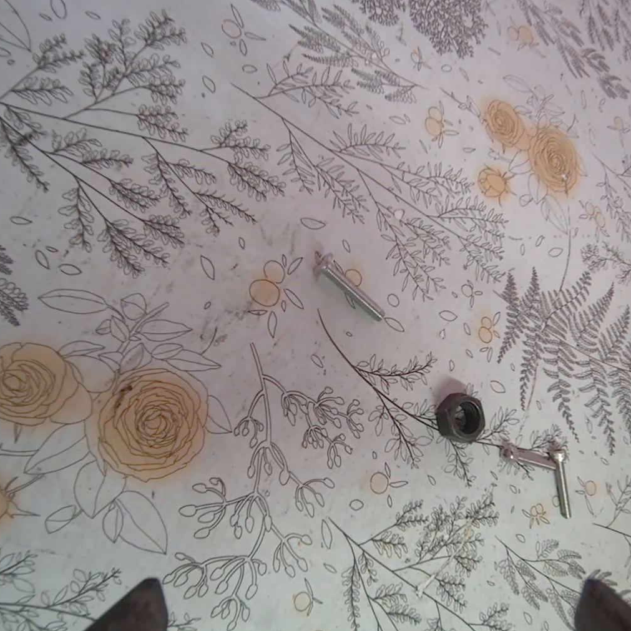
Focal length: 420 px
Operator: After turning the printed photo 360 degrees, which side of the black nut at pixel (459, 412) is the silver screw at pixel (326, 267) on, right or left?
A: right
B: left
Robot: B
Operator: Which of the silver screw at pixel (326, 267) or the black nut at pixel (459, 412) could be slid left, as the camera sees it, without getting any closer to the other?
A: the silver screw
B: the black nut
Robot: A
